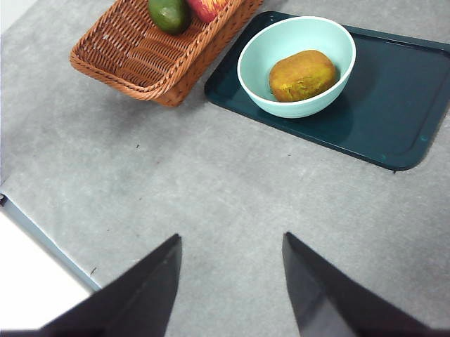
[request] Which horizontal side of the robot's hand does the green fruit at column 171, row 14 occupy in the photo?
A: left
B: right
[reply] A: left
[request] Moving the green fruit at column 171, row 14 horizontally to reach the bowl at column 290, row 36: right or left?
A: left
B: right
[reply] B: right
